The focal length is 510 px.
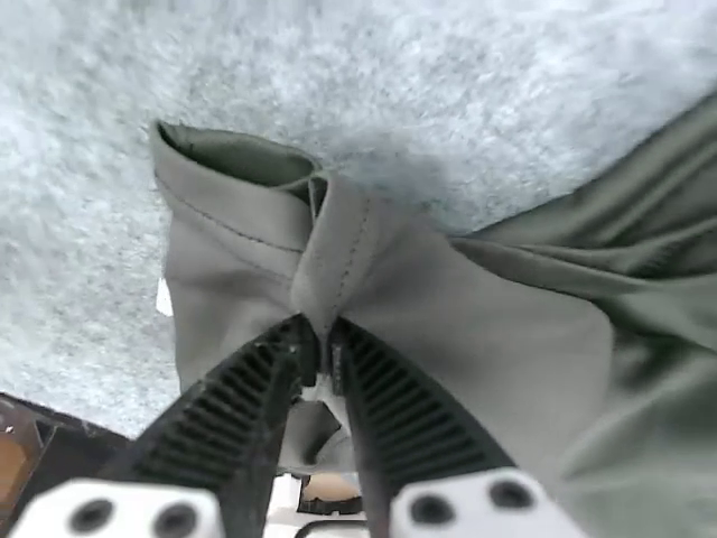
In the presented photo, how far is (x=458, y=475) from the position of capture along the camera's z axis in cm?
8.3

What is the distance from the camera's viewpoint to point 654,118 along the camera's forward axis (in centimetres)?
12.6

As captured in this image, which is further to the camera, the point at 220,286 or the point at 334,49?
the point at 220,286

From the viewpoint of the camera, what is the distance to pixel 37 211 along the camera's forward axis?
0.151 m

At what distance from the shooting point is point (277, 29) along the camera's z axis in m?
0.115

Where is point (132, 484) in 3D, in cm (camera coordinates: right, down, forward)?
(-3.3, 3.4, 7.8)

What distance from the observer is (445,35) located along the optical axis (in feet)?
0.376

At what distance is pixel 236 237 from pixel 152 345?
7.7 centimetres

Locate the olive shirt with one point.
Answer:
(448, 336)

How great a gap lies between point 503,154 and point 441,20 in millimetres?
38

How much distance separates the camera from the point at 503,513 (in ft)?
0.236

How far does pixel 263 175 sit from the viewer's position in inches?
5.24

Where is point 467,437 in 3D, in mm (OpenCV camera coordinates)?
(21, 31, 91)

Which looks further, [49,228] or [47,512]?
[49,228]

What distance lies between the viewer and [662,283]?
13.7 centimetres

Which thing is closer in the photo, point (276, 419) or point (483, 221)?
point (276, 419)

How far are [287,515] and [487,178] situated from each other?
197 millimetres

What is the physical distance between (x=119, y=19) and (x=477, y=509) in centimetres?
12.1
